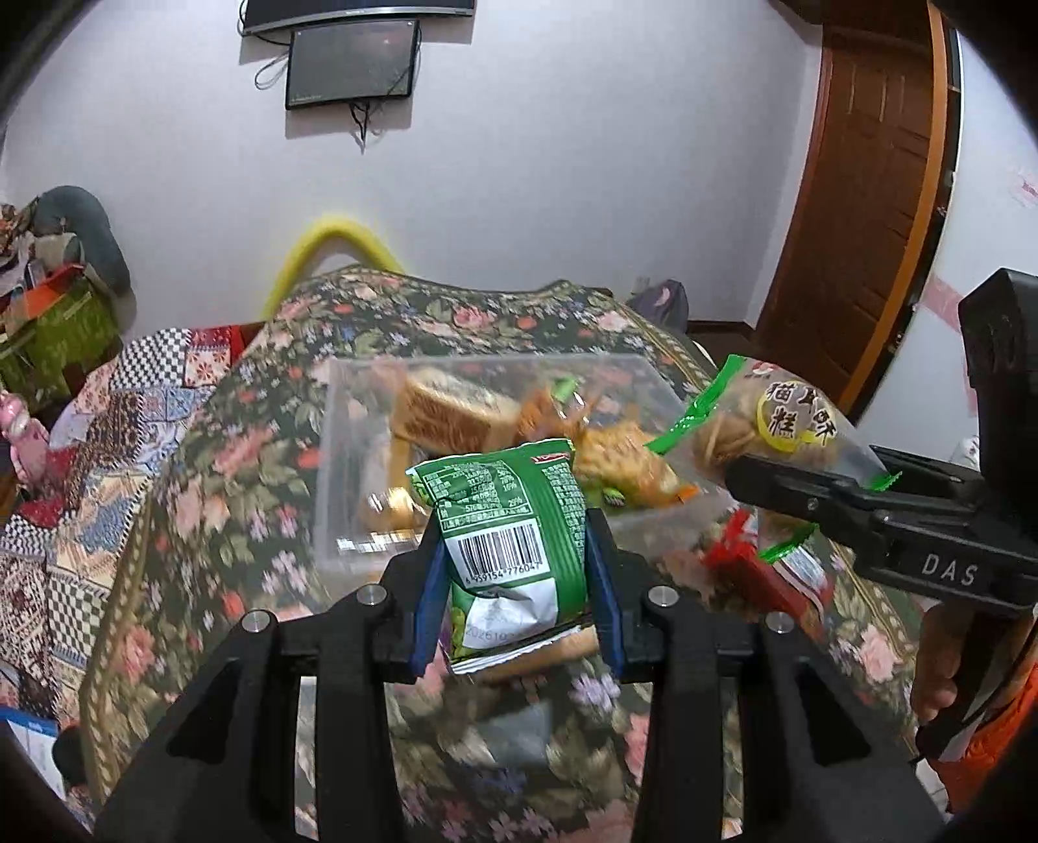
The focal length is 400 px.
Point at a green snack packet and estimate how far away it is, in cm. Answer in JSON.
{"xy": [510, 510], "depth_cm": 10.3}
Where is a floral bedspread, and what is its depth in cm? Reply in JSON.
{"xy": [542, 756], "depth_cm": 14.9}
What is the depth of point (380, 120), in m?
0.947
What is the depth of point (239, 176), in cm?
87.4
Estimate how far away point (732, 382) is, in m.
0.158
